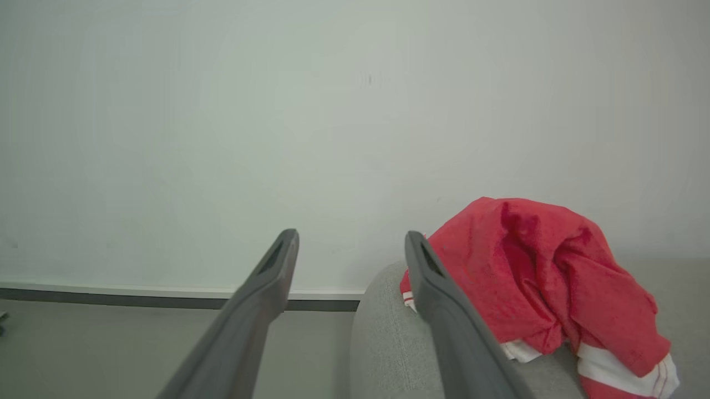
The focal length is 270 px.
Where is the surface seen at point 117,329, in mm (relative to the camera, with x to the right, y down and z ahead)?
(-601, 281, 661)

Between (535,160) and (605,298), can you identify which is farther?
(535,160)

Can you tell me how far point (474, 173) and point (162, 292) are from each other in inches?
33.30

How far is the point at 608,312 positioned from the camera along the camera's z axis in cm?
19.5

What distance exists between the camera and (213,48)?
0.49 meters

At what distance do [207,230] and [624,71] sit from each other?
3.257 ft

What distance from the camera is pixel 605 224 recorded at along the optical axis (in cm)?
68.5

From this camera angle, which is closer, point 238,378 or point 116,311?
point 238,378

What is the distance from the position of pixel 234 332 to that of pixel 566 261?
0.26 meters

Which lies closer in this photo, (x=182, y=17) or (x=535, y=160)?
(x=182, y=17)

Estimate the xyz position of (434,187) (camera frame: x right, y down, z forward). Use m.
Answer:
(0.188, -0.077, 0.623)

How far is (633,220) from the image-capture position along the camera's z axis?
0.68 m

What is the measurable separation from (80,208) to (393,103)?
2.469 ft

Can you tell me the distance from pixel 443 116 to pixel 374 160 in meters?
0.17

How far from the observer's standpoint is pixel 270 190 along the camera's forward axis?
1.999ft

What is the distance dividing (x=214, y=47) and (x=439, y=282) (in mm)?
601

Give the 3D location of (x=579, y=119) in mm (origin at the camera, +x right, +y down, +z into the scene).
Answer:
(499, -220, 569)

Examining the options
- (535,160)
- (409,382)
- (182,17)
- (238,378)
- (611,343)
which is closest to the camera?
(238,378)

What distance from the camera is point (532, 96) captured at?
21.49 inches

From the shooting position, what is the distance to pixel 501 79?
53.0 cm

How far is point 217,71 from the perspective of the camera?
1.658 feet

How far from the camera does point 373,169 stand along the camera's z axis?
0.60 metres

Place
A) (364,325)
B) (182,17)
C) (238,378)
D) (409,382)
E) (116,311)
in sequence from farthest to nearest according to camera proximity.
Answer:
(116,311) → (182,17) → (364,325) → (409,382) → (238,378)
